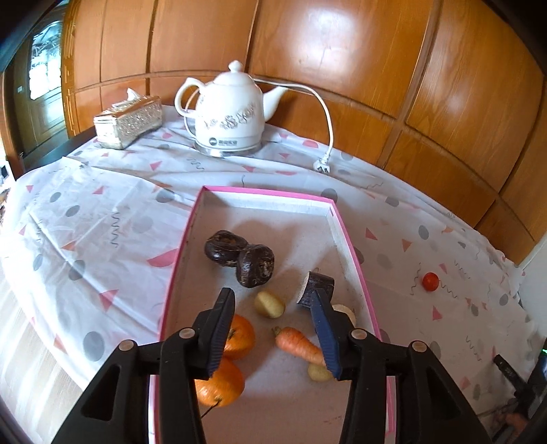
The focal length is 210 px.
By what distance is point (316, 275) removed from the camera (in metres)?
0.191

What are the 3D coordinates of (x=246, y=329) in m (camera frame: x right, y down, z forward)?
(-0.019, 0.069, 0.147)

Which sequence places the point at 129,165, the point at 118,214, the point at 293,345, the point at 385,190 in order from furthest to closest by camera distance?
the point at 385,190 → the point at 129,165 → the point at 118,214 → the point at 293,345

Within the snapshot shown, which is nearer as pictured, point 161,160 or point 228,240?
point 228,240

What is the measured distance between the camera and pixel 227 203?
0.283 metres

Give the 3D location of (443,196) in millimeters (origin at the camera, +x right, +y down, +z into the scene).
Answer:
(456, -110, 413)

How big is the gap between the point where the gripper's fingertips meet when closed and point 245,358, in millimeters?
78

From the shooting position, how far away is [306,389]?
0.478 ft

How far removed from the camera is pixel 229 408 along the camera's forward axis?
12.5cm

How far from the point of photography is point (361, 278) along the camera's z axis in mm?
205

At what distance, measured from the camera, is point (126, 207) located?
0.255 metres

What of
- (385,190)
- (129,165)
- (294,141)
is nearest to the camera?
(129,165)

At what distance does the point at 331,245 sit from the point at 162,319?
0.215 m

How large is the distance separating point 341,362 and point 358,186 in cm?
40.2

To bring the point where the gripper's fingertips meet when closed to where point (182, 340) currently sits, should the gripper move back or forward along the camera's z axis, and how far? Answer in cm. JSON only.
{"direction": "back", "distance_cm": 6.3}

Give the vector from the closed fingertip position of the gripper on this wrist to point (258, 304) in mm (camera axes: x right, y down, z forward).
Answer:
(-11, 24, 48)

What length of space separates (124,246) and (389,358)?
0.275 m

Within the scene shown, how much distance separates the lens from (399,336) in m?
0.195

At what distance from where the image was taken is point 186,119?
1.364ft

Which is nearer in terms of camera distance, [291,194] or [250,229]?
[250,229]

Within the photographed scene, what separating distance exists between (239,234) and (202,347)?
19.1cm

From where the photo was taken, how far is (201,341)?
7.0 cm

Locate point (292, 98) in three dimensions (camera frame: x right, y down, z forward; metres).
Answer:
(0.049, -0.328, 0.415)

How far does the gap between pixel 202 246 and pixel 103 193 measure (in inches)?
9.06

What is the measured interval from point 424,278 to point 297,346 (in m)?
0.244

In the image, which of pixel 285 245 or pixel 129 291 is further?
pixel 285 245

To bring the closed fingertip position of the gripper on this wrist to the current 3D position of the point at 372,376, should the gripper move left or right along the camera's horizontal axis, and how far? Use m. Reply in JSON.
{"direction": "right", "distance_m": 0.033}
